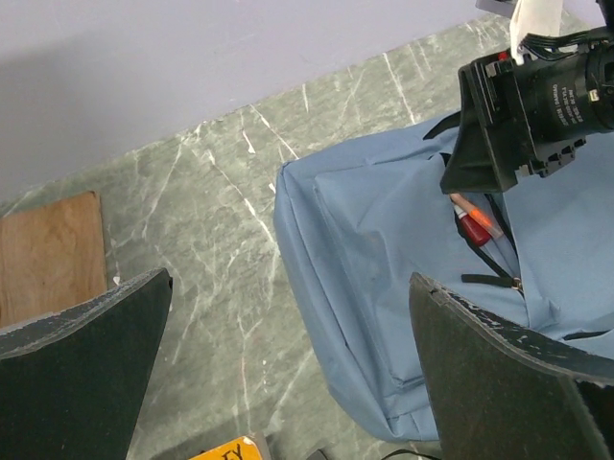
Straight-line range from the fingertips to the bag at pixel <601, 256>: 40.1 cm.
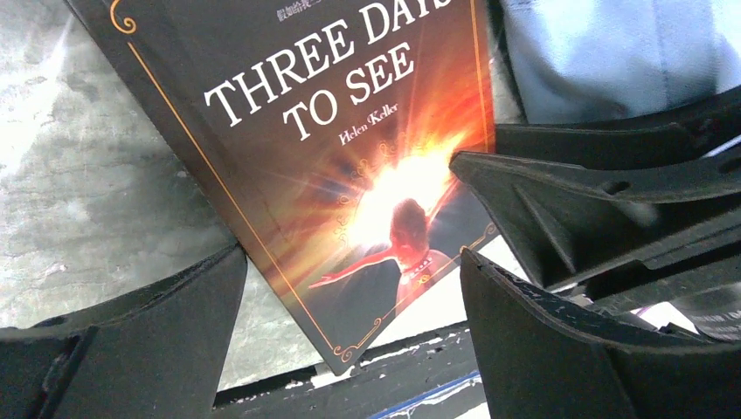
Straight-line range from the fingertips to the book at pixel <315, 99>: 6.2 cm.
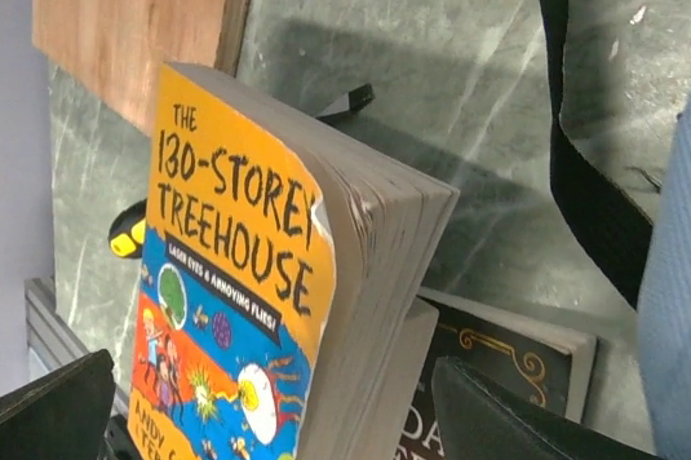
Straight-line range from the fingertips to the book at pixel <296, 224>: 4.0 cm.
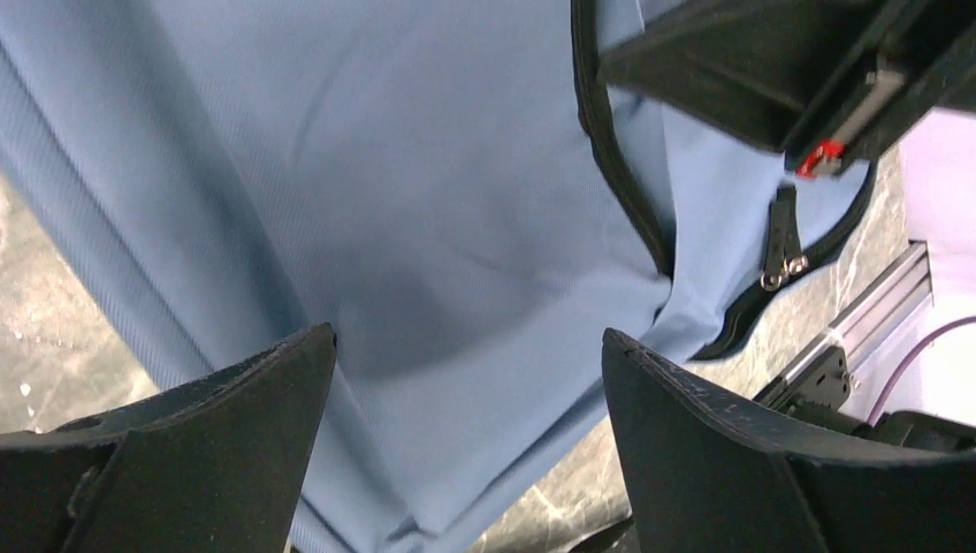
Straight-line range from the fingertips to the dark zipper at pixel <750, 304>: 22.3 cm.
